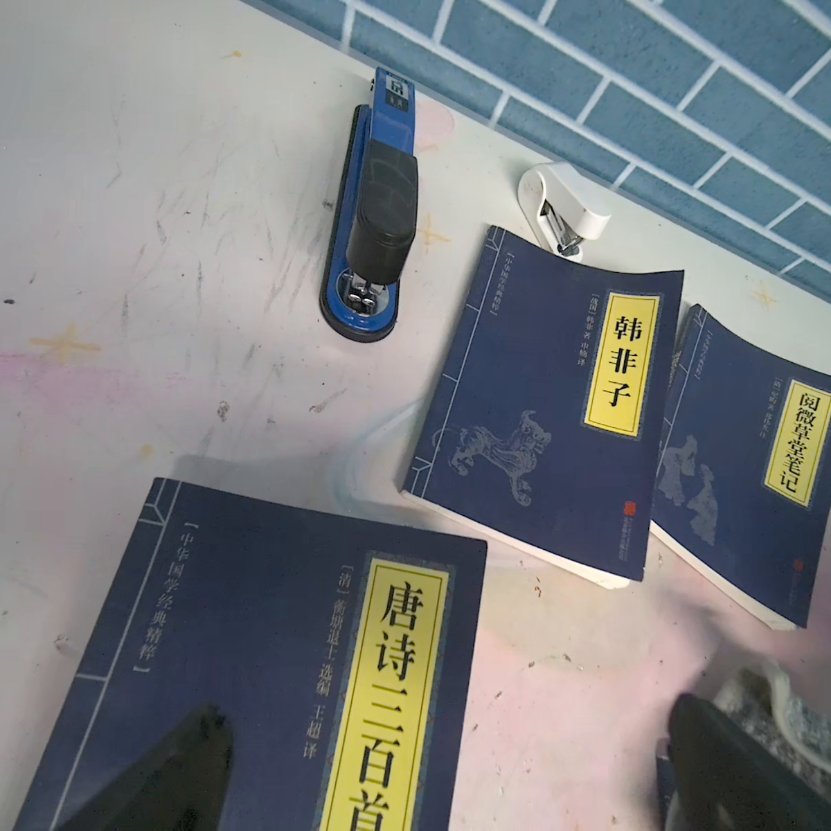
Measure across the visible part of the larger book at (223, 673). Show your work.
Physical size ~ 12.7 cm
Opposite edges: (84, 653), (464, 710)
Size in pixels = sqrt((464 - 84)**2 + (710 - 653)**2) = 384 px
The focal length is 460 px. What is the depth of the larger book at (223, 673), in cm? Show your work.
Distance = focal length * physical size / size in pixels = 460 * 12.7 / 384 = 15.2 cm
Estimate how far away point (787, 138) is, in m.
0.363
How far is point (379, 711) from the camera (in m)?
0.163
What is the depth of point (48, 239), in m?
0.206
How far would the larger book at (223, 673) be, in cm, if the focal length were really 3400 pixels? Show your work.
Distance = focal length * physical size / size in pixels = 3400 * 12.7 / 384 = 112.4 cm
